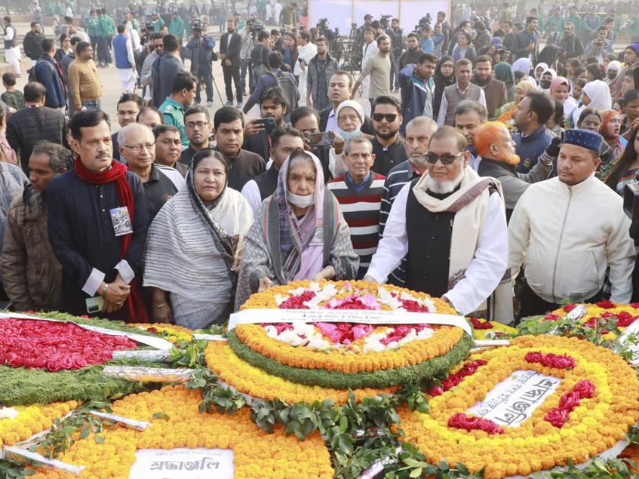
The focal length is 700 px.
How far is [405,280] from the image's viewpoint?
446 cm

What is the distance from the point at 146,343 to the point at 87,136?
1.51 meters

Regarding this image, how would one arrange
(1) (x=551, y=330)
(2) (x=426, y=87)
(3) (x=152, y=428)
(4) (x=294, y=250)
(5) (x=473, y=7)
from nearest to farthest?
1. (3) (x=152, y=428)
2. (1) (x=551, y=330)
3. (4) (x=294, y=250)
4. (2) (x=426, y=87)
5. (5) (x=473, y=7)

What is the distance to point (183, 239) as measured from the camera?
452 centimetres

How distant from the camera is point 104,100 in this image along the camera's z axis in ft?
57.7

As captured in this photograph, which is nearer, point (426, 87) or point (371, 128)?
point (371, 128)

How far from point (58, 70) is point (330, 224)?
29.2 feet

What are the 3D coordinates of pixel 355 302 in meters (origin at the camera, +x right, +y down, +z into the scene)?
(0.19, 0.34, 3.71)

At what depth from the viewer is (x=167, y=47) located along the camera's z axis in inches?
411

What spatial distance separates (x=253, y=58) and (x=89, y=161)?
1097 centimetres

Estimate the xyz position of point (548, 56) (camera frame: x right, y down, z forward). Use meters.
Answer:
(5.63, -4.50, 17.23)

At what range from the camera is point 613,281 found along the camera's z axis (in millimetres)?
4288

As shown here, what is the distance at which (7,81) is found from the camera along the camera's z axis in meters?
10.2

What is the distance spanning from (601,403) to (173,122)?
5.62 meters

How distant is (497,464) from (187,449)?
125 centimetres

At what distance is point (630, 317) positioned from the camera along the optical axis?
3.81 metres

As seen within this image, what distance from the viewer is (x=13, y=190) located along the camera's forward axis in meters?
5.34

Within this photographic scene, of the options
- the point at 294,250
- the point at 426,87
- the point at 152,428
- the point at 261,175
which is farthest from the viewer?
the point at 426,87

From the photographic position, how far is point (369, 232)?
16.7 ft

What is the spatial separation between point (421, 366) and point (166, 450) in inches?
45.7

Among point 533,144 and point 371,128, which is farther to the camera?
point 371,128

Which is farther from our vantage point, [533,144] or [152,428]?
[533,144]

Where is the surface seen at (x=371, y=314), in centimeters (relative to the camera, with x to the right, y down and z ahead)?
(26, 38, 355)
